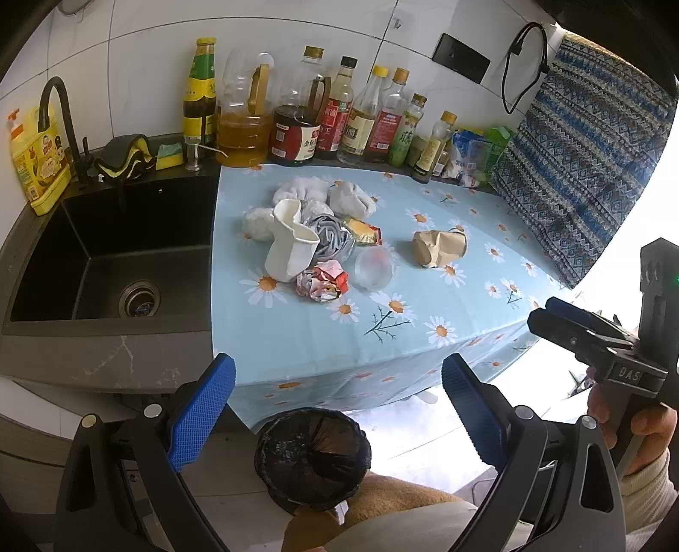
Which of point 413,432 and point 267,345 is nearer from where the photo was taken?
point 267,345

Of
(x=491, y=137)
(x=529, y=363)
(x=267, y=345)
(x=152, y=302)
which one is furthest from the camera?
(x=529, y=363)

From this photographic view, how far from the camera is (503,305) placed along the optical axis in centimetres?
42.2

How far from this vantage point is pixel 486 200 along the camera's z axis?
701mm

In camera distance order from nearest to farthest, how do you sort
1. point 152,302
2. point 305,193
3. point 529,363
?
point 305,193 → point 152,302 → point 529,363

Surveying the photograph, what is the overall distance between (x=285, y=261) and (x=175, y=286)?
1.153ft

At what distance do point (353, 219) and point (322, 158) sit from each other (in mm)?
244

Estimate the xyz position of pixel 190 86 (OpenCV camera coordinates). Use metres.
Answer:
(-0.276, -0.354, 0.337)

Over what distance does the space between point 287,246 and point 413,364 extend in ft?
0.82

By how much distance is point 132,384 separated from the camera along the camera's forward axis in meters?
0.20

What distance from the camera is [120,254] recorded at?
47.5 centimetres

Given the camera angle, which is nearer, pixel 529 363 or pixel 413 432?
pixel 413 432

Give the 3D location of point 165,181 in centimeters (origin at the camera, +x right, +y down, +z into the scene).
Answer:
(-33.8, -18.7, 40.9)

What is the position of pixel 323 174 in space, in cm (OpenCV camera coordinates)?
(-3.2, -21.1, 52.2)

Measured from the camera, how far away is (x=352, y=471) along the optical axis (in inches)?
19.67

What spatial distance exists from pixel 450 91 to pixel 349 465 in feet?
3.23

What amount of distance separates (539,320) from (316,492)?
596mm

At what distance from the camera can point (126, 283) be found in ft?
1.48

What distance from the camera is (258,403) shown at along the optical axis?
335mm

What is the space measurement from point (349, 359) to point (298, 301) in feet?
0.31

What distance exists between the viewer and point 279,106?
0.44 m

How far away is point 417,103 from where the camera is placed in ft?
1.67

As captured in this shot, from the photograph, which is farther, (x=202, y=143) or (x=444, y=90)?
(x=444, y=90)
